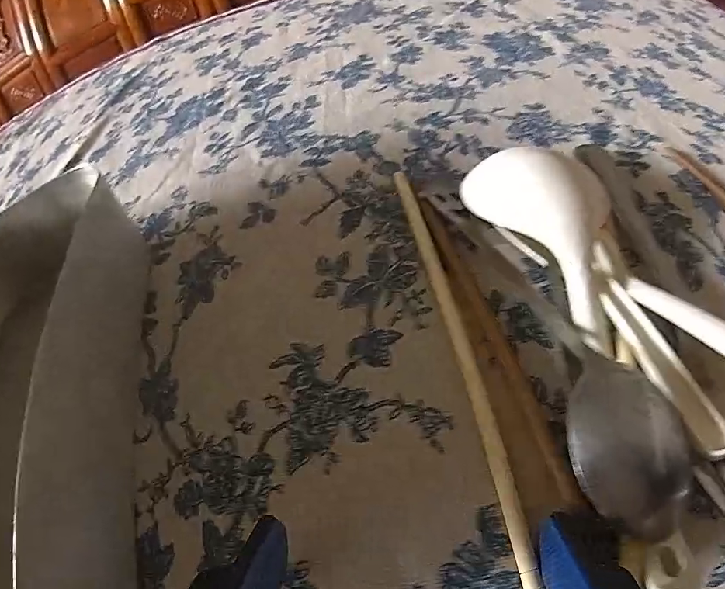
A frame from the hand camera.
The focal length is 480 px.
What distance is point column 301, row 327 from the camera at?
6.6 inches.
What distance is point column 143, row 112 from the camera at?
13.6 inches.
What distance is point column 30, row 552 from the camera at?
3.2 inches.
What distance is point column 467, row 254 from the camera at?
6.9 inches.
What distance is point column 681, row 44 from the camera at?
11.9 inches.
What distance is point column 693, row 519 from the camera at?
3.9 inches.
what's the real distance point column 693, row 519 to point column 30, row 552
7.0 inches.
